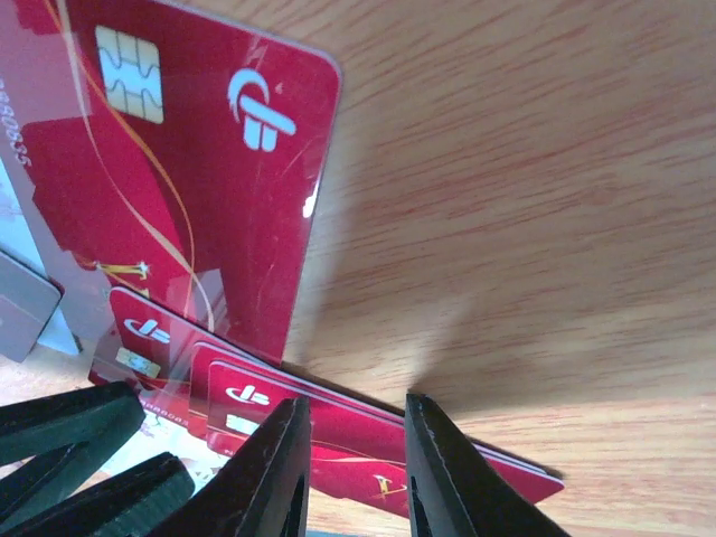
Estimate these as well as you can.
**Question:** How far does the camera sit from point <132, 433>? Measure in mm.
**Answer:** It's roughly 117 mm from the lens.

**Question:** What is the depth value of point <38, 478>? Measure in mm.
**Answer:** Approximately 106 mm.

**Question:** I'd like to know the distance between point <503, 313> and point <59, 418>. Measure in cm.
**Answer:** Just about 9.9 cm.

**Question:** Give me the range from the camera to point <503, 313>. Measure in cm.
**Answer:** Depth: 7.1 cm.

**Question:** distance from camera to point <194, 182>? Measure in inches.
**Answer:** Around 2.7 in.

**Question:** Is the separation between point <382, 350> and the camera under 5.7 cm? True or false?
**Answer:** False.

